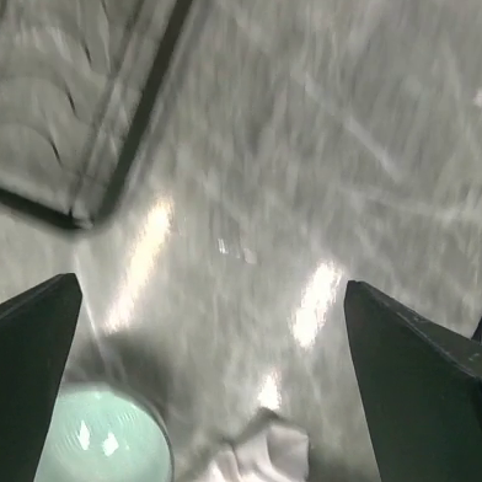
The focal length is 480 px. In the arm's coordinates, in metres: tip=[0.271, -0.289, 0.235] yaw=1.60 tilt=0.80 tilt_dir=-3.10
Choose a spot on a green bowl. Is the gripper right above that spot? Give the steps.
Green bowl: pixel (105, 467)
Going straight down, the gripper lands at: (229, 232)
Error right in the image ≈ -0.093 m
Error up in the image ≈ -0.179 m
Image right, in the arm's axes = (cos(yaw), sin(yaw)) = (cos(1.60), sin(1.60)) = (-0.029, 1.000)
Image up, in the arm's axes = (-sin(yaw), cos(yaw)) = (-1.000, -0.029)
Move = error right × image right + error up × image up = -0.093 × (-0.029, 1.000) + (-0.179) × (-1.000, -0.029) = (0.182, -0.088) m
Goal = tip + move = (0.271, -0.289) + (0.182, -0.088) = (0.453, -0.377) m
Length of the move = √(0.182² + (-0.088)²) = 0.202 m
Lined up (within 0.02 m)? 0.202 ≥ 0.02, so no
